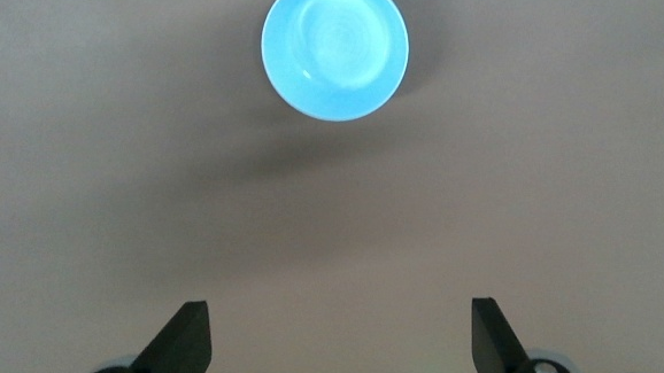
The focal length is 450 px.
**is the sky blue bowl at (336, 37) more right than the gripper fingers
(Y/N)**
N.

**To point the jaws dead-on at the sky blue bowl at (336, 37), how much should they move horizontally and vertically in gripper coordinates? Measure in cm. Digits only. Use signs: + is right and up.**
(-1.8, 12.9)

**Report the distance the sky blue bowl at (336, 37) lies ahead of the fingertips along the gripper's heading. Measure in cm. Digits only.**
25.5

